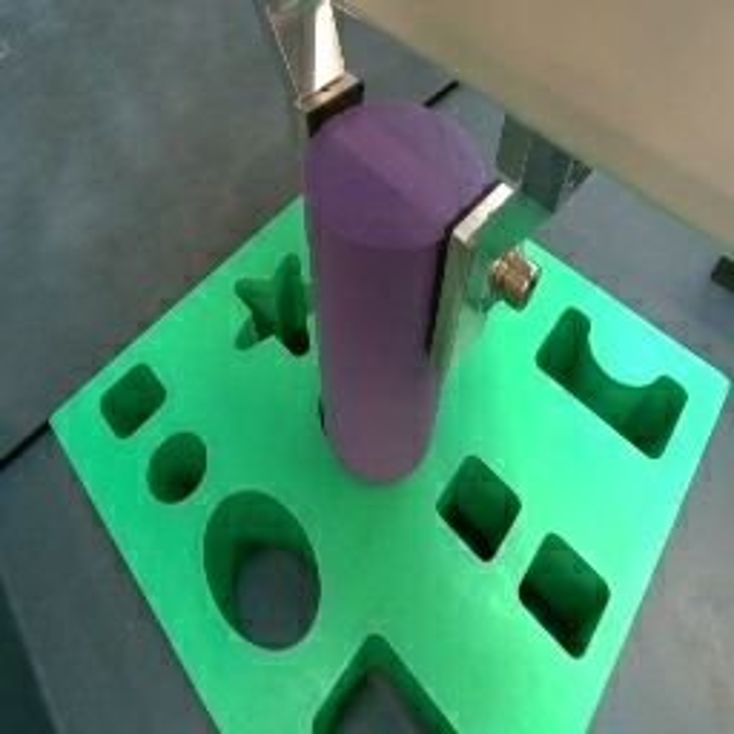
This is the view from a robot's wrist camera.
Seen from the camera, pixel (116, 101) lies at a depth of 10.9in.
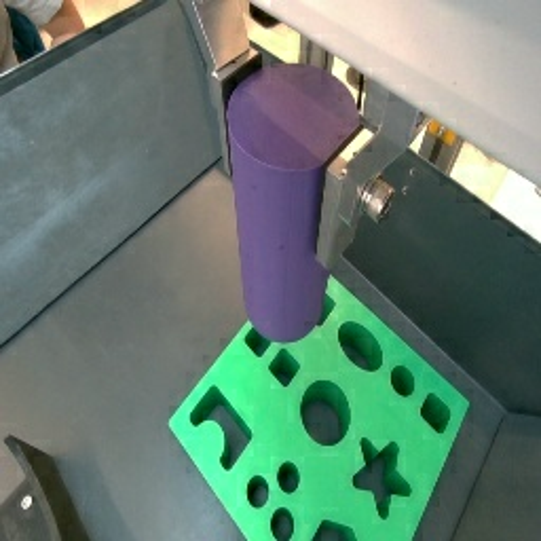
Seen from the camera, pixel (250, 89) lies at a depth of 5.1in.
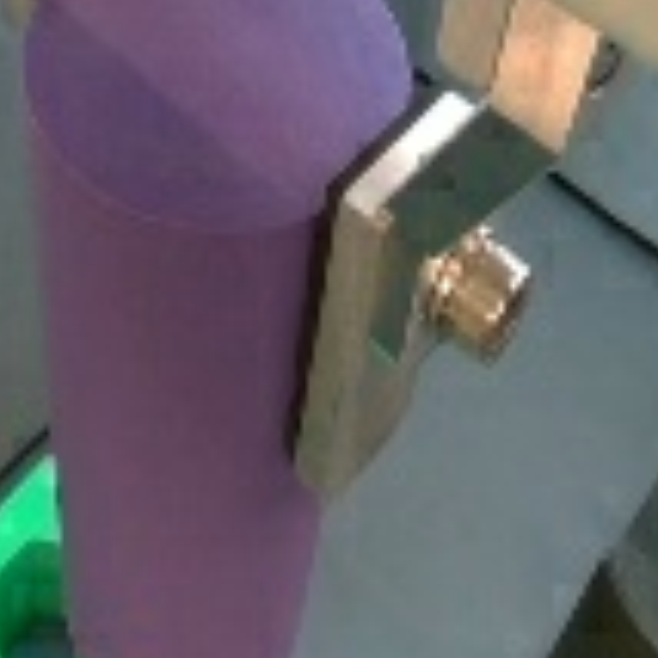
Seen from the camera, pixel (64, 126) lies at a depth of 4.5in.
